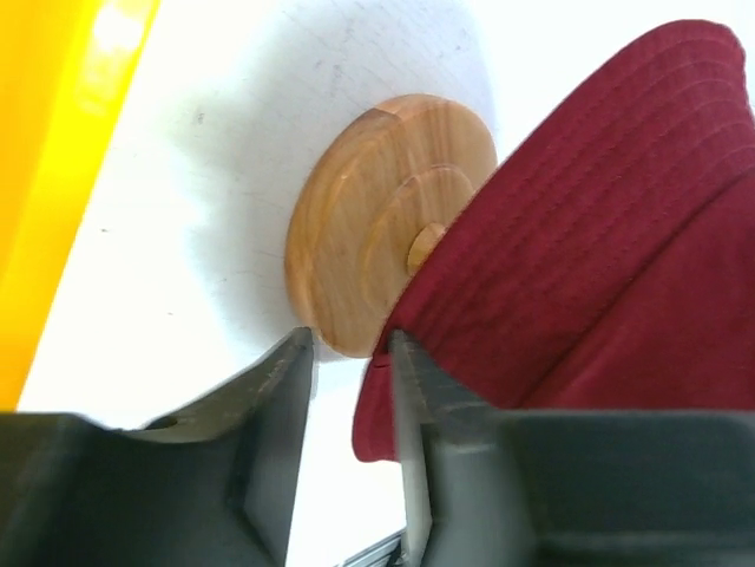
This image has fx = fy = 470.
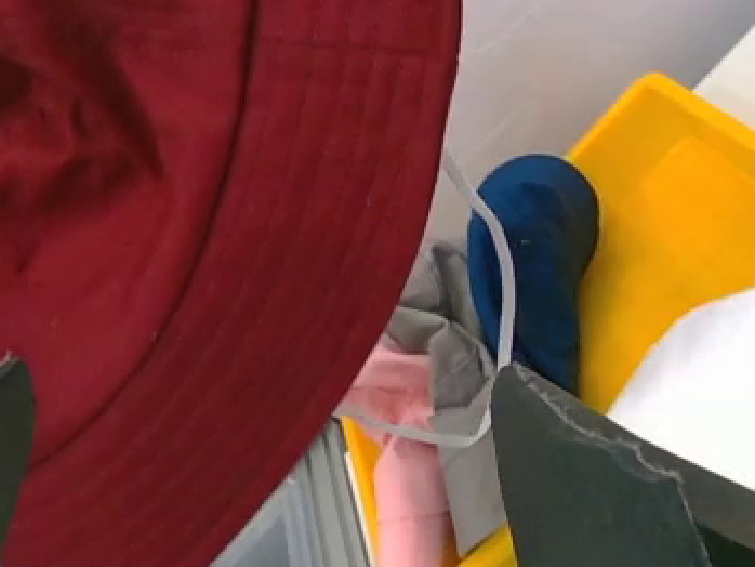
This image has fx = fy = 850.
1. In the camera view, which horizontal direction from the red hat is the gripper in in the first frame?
left
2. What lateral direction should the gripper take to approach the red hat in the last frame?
left
